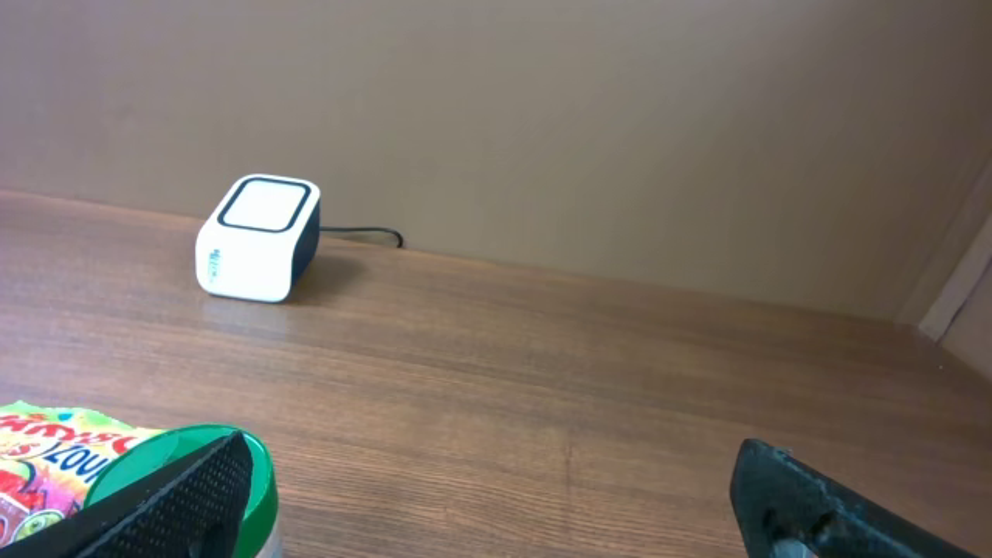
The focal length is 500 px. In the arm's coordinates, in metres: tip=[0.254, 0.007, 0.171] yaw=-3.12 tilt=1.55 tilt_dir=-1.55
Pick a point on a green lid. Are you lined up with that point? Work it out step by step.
Green lid: pixel (174, 444)
Spot straight below the gripper: below the image
Offset right in the image ≈ -0.120 m
Offset up in the image ≈ 0.086 m
Image right, in the arm's axes = (cos(yaw), sin(yaw)) = (cos(-3.12), sin(-3.12)) = (-1.000, -0.022)
Image up, in the arm's axes = (-sin(yaw), cos(yaw)) = (0.022, -1.000)
Move = offset right * image right + offset up * image up = -0.120 * (-1.000, -0.022) + 0.086 * (0.022, -1.000) = (0.122, -0.083) m
Goal = tip + move = (0.254, 0.007) + (0.122, -0.083) = (0.376, -0.076) m
Length of the move = sqrt(0.122^2 + (-0.083)^2) = 0.148 m
Lined up (within 0.02 m)? 0.148 >= 0.02, so no
